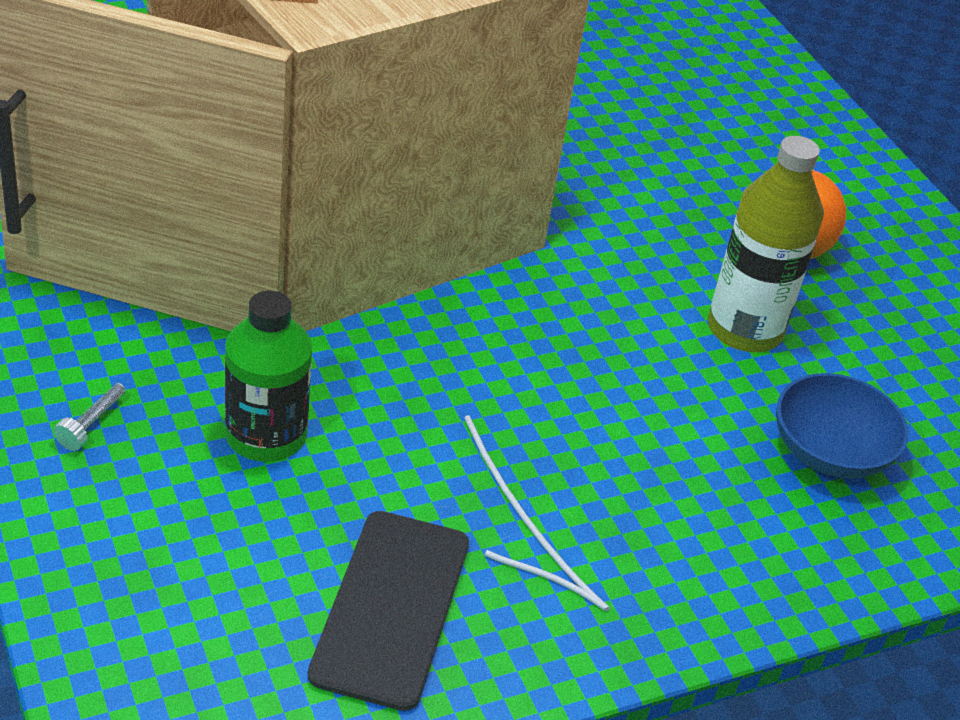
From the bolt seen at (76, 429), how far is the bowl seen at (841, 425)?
Approximately 0.60 meters.
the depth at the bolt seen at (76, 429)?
Approximately 1.18 meters.
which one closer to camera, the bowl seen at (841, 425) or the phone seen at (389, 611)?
The phone.
